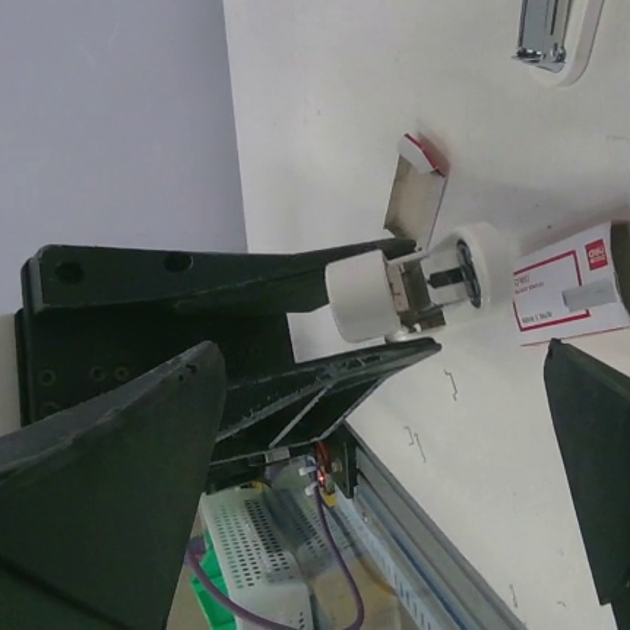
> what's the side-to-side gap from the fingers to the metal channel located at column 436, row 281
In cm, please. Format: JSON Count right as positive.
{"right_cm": 1.4}
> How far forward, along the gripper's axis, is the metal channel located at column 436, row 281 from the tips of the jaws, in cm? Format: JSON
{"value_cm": 2.2}
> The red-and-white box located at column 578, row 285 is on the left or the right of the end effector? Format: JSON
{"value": "right"}
